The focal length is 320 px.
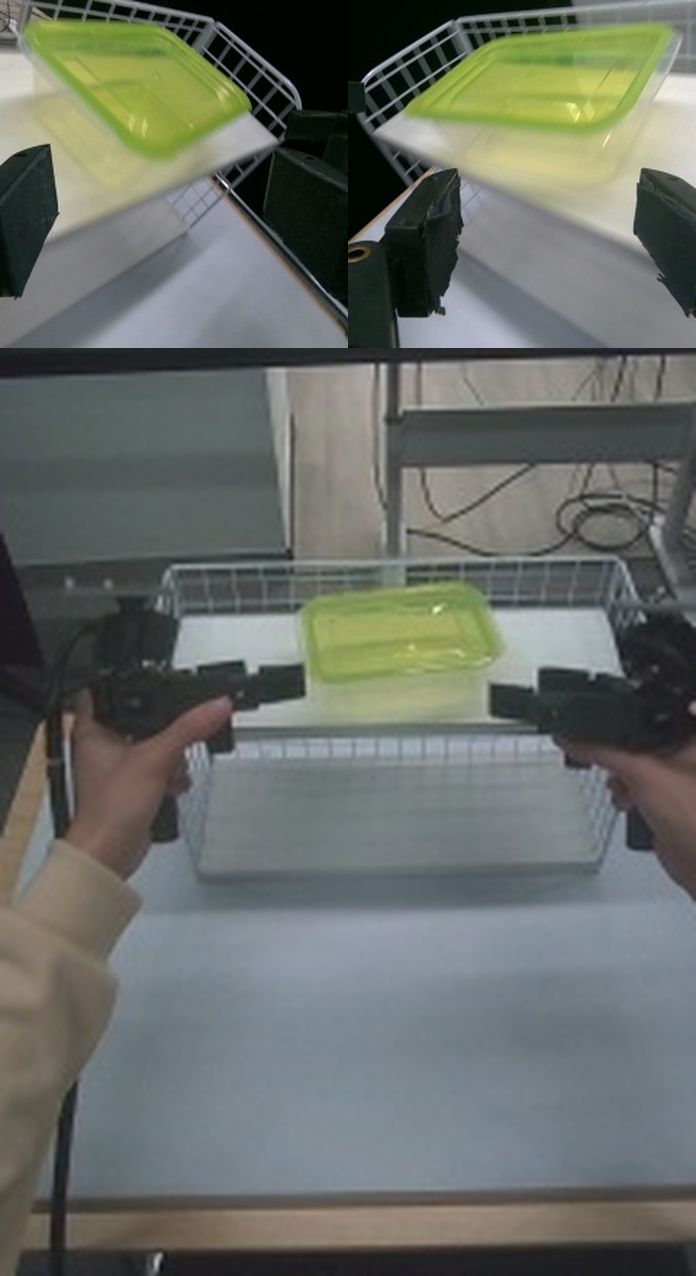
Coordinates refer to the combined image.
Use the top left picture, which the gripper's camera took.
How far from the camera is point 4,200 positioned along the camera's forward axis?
0.223 ft

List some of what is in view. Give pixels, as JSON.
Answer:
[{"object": "green lid", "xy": [135, 80]}]

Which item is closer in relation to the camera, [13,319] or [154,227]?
[13,319]

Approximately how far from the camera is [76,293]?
1.101 ft

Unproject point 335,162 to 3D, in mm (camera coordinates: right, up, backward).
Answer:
(104, 7, -215)

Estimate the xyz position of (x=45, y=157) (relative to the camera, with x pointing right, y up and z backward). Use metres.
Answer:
(-0.040, 0.005, -0.094)

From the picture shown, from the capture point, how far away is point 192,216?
52.7cm

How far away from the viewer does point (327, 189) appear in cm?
8.6

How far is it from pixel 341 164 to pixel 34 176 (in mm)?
193

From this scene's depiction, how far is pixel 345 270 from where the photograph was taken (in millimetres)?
82

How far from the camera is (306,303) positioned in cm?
54.7

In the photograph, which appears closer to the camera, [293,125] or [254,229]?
[293,125]

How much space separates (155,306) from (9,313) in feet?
0.557

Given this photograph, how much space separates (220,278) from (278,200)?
396mm

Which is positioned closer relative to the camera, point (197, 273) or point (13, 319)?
point (13, 319)

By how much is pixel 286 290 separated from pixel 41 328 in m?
0.399

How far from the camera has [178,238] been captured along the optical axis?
0.478 m

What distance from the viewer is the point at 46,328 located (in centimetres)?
30.0
